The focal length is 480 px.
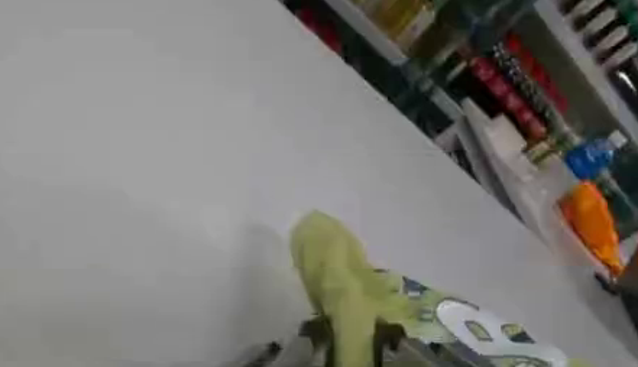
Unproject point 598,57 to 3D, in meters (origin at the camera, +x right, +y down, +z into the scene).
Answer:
(0.830, -0.374, 1.438)

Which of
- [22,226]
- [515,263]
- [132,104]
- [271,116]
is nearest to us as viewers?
[22,226]

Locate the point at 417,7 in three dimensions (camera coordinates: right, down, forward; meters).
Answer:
(0.247, -0.440, 1.225)

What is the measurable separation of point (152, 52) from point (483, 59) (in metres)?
1.296

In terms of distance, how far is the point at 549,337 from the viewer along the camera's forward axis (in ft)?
1.485

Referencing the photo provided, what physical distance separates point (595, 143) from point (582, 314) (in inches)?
18.97

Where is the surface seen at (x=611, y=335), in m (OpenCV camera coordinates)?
(0.404, 0.211, 0.645)

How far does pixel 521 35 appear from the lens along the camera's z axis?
145.2cm

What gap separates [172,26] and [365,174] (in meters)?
0.172

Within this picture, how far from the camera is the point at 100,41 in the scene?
0.242 metres

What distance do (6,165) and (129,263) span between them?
0.174 ft

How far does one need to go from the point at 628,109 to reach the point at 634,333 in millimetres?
963

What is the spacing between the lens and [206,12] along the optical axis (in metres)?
0.349

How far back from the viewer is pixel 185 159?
0.232m

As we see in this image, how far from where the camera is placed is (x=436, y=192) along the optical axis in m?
0.473

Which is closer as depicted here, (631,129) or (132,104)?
(132,104)

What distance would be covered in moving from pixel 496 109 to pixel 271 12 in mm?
1214

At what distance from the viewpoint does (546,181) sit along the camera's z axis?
1011 millimetres

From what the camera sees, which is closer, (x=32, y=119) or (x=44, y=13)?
(x=32, y=119)

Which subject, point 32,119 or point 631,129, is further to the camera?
point 631,129

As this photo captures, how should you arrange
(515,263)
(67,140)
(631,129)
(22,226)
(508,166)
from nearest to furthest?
(22,226) < (67,140) < (515,263) < (508,166) < (631,129)

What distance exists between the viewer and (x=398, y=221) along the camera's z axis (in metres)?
0.365

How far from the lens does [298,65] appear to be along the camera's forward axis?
1.353 ft
